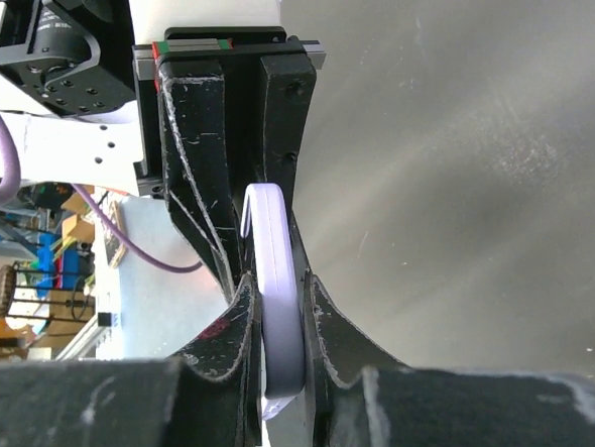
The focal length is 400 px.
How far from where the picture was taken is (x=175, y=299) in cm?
60.9

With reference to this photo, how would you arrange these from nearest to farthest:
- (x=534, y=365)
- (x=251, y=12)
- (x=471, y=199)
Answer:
(x=251, y=12) < (x=534, y=365) < (x=471, y=199)

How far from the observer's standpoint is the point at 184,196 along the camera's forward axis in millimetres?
199

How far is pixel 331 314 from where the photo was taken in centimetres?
10.4

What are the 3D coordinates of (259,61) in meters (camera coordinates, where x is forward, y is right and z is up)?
(0.155, -0.015, 0.064)

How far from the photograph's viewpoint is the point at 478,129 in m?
0.32

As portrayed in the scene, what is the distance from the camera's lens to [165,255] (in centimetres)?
66.1

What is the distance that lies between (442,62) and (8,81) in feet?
1.09

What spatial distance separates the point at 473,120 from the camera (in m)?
0.32

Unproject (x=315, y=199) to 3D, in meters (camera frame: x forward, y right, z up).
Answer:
(0.440, 0.020, 0.027)

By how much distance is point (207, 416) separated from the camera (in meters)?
0.03

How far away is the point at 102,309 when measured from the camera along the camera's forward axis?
0.81 metres

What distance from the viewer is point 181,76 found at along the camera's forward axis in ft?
0.46

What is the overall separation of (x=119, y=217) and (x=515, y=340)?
0.77 meters

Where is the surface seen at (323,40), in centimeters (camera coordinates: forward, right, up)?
(48.4, 3.2, 22.3)

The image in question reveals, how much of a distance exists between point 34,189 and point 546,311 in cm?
370.0

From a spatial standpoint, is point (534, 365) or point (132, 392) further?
point (534, 365)

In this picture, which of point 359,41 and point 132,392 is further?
point 359,41

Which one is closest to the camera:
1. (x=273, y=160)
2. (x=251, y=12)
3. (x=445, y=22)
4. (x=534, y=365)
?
(x=251, y=12)

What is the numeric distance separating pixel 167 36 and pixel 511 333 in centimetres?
27.7

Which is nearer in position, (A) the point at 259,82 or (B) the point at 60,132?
(A) the point at 259,82

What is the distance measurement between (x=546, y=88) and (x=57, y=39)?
12.73 inches

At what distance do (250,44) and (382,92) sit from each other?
0.879 ft
